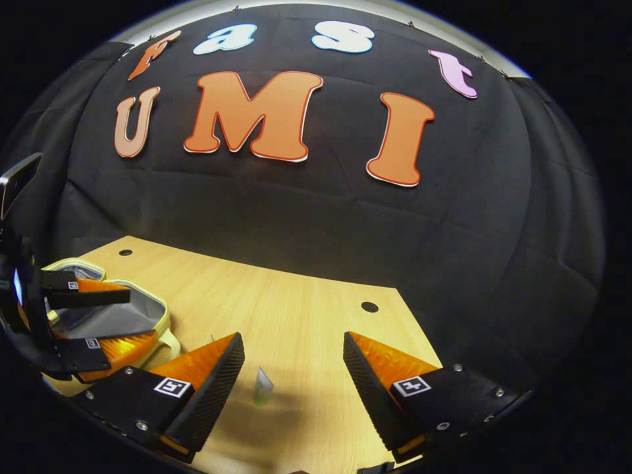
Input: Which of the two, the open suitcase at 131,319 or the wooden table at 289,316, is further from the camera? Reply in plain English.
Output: Farther: the wooden table
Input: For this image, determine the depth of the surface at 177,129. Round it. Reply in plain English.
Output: Approximately 0.49 m.
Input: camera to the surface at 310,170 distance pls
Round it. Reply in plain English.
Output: Around 0.56 m.
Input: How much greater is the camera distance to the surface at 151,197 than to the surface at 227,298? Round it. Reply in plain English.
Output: Around 0.10 m deeper.
